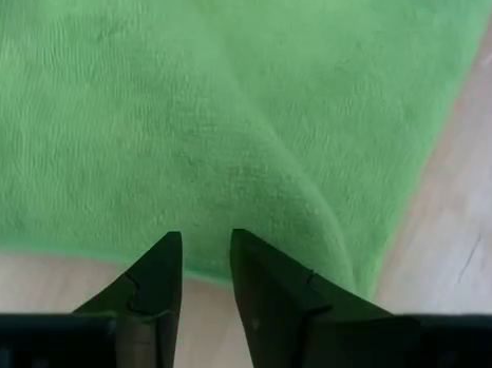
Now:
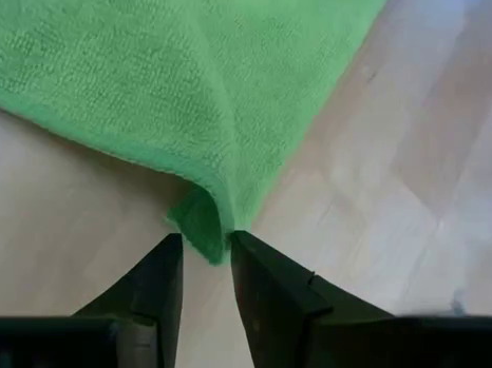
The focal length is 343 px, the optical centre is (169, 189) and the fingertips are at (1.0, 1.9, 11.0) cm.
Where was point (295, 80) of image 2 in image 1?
[388, 129]
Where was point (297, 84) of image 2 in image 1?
[392, 133]
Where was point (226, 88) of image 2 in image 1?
[304, 167]
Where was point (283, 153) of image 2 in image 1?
[390, 220]
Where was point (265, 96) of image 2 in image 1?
[353, 160]
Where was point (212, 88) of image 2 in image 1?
[287, 173]
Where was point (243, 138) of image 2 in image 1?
[336, 214]
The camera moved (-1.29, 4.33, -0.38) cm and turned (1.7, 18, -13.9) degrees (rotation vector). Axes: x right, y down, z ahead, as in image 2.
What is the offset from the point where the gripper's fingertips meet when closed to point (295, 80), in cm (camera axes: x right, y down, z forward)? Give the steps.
Same point in image 1: (388, 129)
Lens distortion: small
Corrected for the turn = (388, 129) rotated by (-1.7, -18, 13.9) degrees = (264, 182)
Disparity in y = 182 - 80 = 102 px
Pixels from centre = 182 - 189 = -7 px
Depth = (focal length · move down - pixels from centre · move ahead) / disparity = (343 · 4.33 - (-7) · (-0.38)) / 102 = (1485.19 - 2.66) / 102 = 1482.53 / 102 = 14.5 cm
Right of the camera = (x - centre x) · depth / focal length = (295 - 169) · 14.5 / 343 = 5.3 cm
Down from the camera = (y - centre y) · depth / focal length = (80 - 189) · 14.5 / 343 = -4.6 cm
From the fingertips = (right, down, depth) - fingertips = (5.3, -4.6, 14.5) - (1.0, 1.9, 11.0) = (4.3, -6.5, 3.5) cm
Would closing now pinch that exact spot? no
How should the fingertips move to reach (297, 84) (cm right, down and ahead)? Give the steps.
Same point in image 1: (392, 133)
Lens distortion: small
Corrected for the turn = (392, 133) rotated by (-1.7, -18, 13.9) degrees = (266, 186)
Disparity in y = 186 - 84 = 102 px
Pixels from centre = 186 - 189 = -3 px
Depth = (focal length · move down - pixels from centre · move ahead) / disparity = (343 · 4.33 - (-3) · (-0.38)) / 102 = (1485.19 - 1.14) / 102 = 1484.05 / 102 = 14.5 cm
Right of the camera = (x - centre x) · depth / focal length = (297 - 169) · 14.5 / 343 = 5.4 cm
Down from the camera = (y - centre y) · depth / focal length = (84 - 189) · 14.5 / 343 = -4.4 cm
From the fingertips = (right, down, depth) - fingertips = (5.4, -4.4, 14.5) - (1.0, 1.9, 11.0) = (4.4, -6.3, 3.5) cm
Would closing now pinch that exact spot? no
